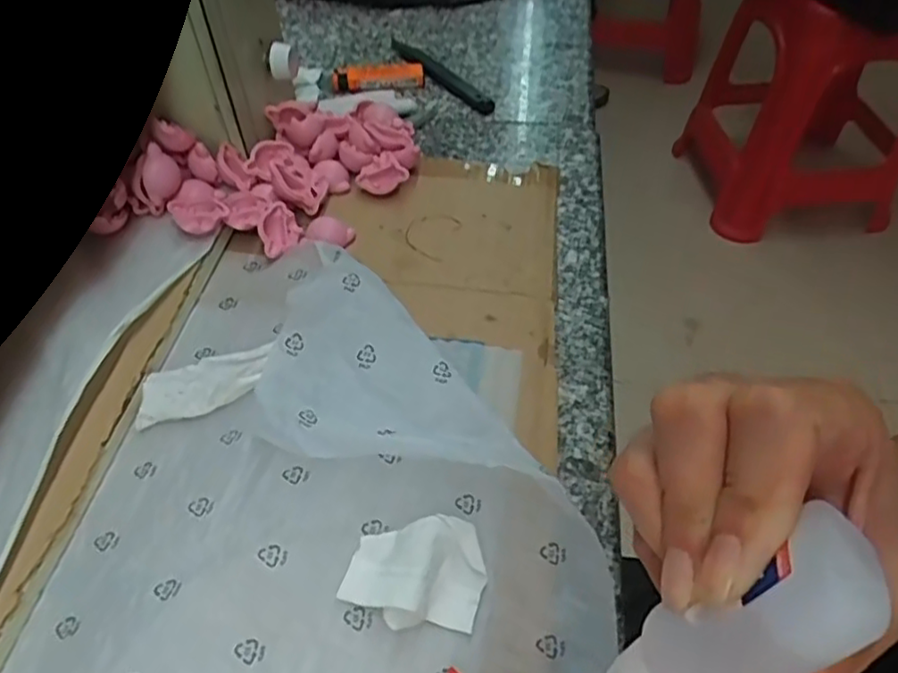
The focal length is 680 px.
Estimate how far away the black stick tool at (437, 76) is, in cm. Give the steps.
Edges: (391, 38), (493, 112)
Real span across the line of sight ≈ 11.3 cm
Span in pixels = √((493 - 391)² + (112 - 38)²) = 126 px
Depth = focal length · real span / span in pixels = 680 · 11.3 / 126 = 61.0 cm
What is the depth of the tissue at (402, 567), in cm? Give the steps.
Edges: (341, 581), (487, 581)
Real span across the line of sight ≈ 6.3 cm
Span in pixels = 487 - 341 = 146 px
Depth = focal length · real span / span in pixels = 680 · 6.3 / 146 = 29.3 cm
